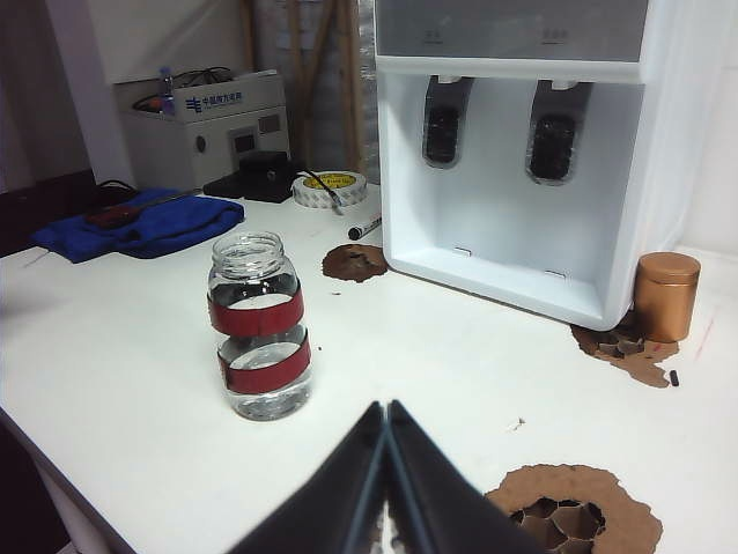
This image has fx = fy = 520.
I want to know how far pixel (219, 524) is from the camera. 310mm.
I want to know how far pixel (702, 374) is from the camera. 415mm.
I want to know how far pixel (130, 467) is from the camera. 354mm.
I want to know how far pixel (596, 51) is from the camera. 365mm.
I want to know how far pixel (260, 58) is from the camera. 2316mm.
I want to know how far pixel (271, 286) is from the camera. 345mm.
